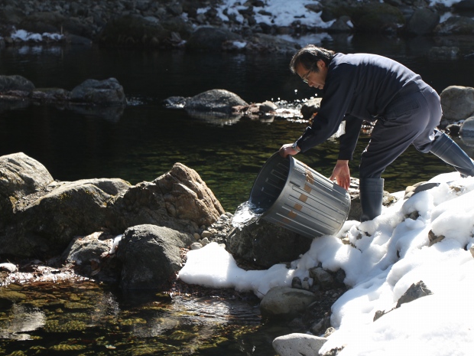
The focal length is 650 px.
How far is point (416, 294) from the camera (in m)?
4.555
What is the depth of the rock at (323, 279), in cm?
606.2
